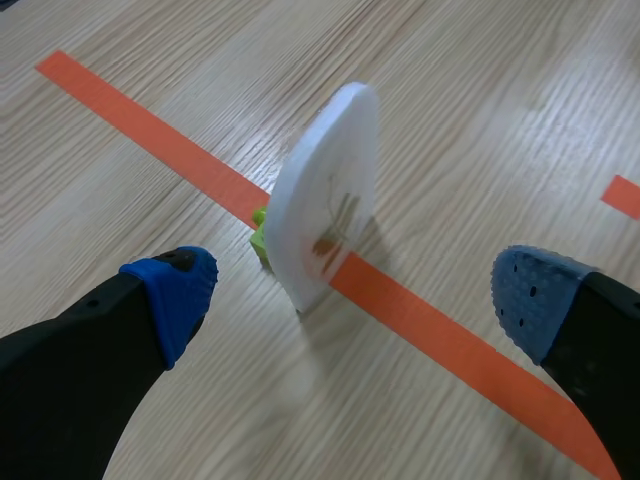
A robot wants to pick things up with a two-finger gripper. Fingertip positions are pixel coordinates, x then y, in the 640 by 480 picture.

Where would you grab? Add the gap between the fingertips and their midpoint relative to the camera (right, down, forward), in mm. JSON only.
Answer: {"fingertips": [[239, 298], [392, 107]], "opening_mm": 89, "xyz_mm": [0, -19, 135]}

